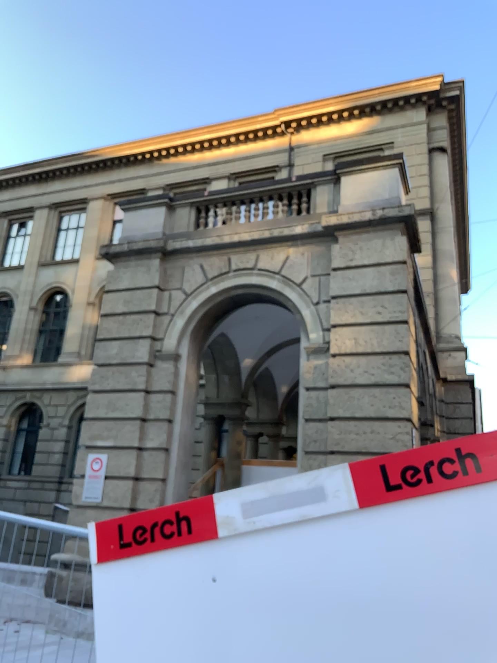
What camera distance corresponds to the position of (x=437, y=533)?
172 centimetres

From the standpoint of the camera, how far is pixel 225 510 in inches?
77.2

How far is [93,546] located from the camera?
6.79 feet

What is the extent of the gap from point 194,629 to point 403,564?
29.1 inches

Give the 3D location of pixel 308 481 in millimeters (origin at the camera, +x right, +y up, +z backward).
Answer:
(206, -534, -1891)

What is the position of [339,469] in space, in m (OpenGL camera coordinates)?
(0.31, -0.49, -1.88)

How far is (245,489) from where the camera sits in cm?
197

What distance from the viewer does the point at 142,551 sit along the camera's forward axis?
2.00m

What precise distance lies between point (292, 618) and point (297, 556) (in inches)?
7.3

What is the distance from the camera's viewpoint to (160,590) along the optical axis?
1959 mm

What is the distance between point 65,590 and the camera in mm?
2408

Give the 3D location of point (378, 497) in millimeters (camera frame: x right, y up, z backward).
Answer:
(424, -561, -1809)

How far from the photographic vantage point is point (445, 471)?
5.76 feet

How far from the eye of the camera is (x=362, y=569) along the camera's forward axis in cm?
177
